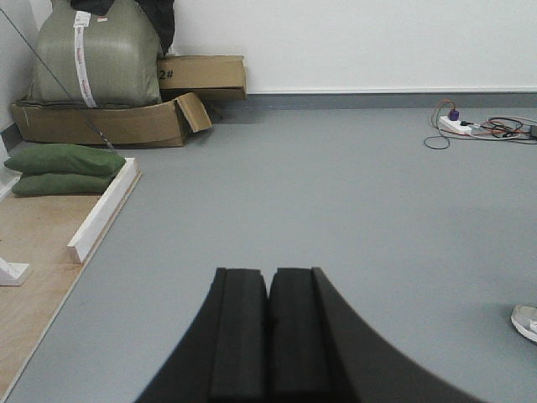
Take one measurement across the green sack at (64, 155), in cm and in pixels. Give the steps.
True size ≈ 12.4 cm
Opposite edges: (64, 172), (65, 145)
Size in pixels = √((65 - 64)² + (172 - 145)²) = 27 px
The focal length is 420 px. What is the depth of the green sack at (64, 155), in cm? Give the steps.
Depth = focal length × true size / size in pixels = 420 × 12.4 / 27 = 192.9 cm
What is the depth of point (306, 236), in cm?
160.0
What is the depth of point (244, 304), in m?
0.113
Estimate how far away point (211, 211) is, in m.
1.758
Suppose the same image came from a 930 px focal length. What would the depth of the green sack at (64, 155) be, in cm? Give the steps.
Depth = focal length × true size / size in pixels = 930 × 12.4 / 27 = 427.1 cm
